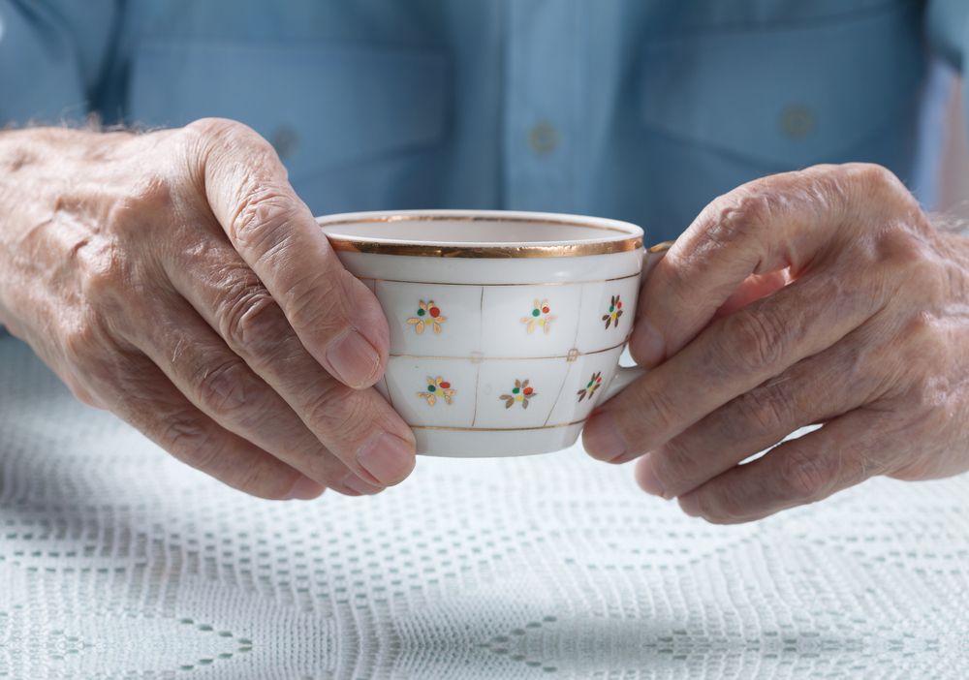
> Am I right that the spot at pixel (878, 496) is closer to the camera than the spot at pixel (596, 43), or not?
yes
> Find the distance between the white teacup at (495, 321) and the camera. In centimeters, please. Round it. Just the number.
35
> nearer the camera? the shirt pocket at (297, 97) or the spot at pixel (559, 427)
spot at pixel (559, 427)
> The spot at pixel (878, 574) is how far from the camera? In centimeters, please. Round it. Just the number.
41
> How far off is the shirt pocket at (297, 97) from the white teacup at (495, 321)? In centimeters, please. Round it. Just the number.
37
